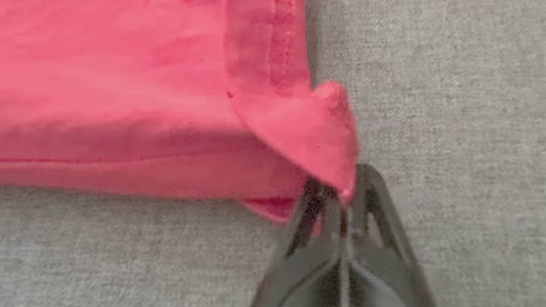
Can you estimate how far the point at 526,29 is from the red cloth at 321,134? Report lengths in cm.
7.5
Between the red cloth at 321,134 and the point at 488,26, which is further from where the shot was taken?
point at 488,26
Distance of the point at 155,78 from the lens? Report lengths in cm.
13.9
